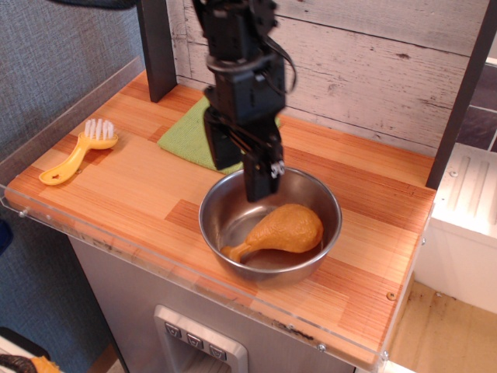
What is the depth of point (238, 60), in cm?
32.0
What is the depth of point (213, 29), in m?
0.31
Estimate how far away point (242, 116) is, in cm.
34.6
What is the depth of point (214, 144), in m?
0.40
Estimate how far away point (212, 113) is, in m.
0.39
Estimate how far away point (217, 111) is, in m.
0.39
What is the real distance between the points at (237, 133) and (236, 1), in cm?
9.8
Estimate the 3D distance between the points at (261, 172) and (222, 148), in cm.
6.8
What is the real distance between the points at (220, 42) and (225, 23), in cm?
1.4
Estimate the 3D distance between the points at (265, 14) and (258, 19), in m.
0.01
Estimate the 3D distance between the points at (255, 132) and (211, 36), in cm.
7.1
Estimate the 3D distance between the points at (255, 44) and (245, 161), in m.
0.08
